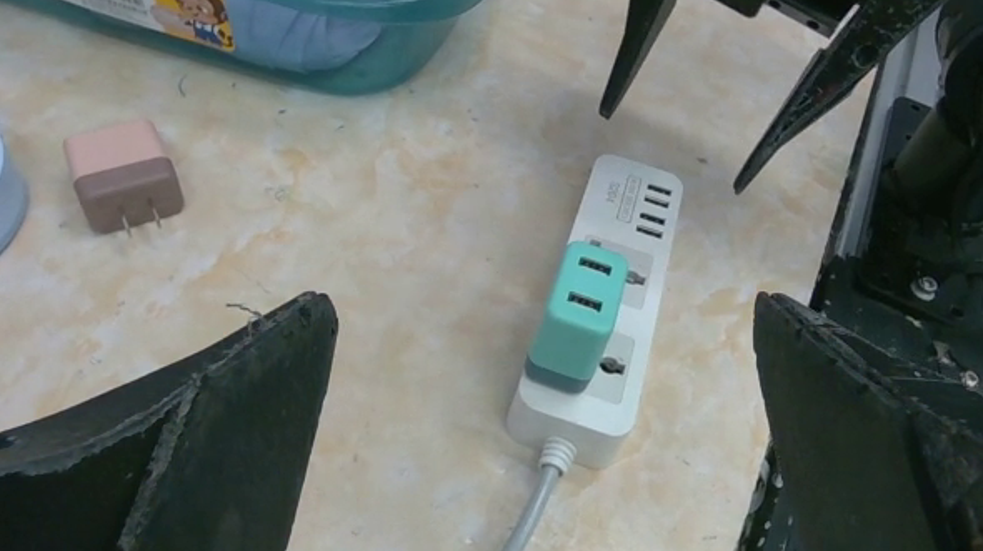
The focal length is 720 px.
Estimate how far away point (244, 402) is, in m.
0.10
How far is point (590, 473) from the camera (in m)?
0.30
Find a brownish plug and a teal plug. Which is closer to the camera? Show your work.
Brownish plug: at (120, 163), depth ≈ 32.6 cm
Teal plug: at (585, 297), depth ≈ 26.4 cm
Compare the depths: 26.4 < 32.6
Answer: teal plug
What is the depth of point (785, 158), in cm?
46.0
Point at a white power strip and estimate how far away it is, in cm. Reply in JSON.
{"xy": [630, 205], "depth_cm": 36.3}
